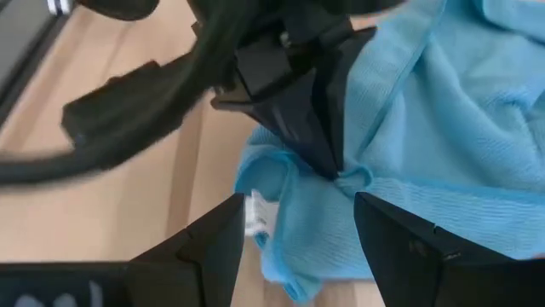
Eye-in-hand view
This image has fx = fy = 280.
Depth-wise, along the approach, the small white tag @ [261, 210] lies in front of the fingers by 1.3 inches.
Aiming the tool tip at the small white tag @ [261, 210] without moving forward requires 0.6 inches to the left and 0.9 inches down.
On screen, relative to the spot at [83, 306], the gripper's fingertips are higher.
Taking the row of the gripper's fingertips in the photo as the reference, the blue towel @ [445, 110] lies above it.
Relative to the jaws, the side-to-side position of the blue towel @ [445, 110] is 4.2 inches to the right.
